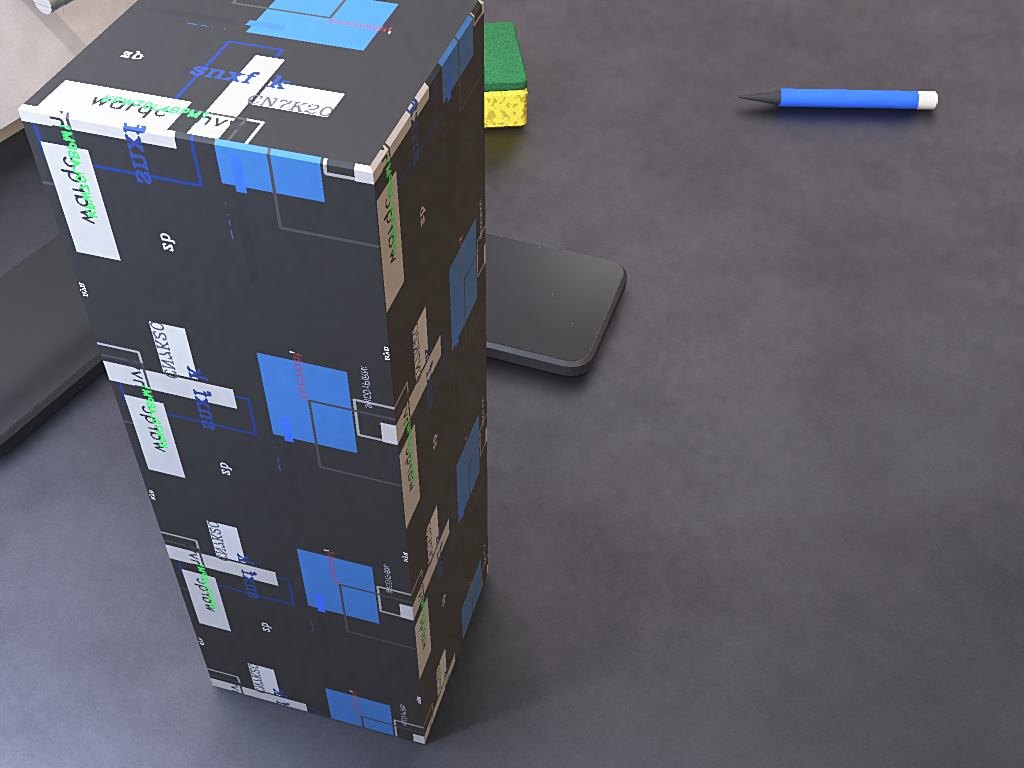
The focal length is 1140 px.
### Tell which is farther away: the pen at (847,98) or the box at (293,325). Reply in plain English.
The farther one is the pen.

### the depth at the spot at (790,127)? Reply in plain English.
It's about 0.586 m away.

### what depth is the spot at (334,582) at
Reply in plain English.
Roughly 0.295 m.

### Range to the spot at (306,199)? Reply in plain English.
Its depth is about 0.207 m.

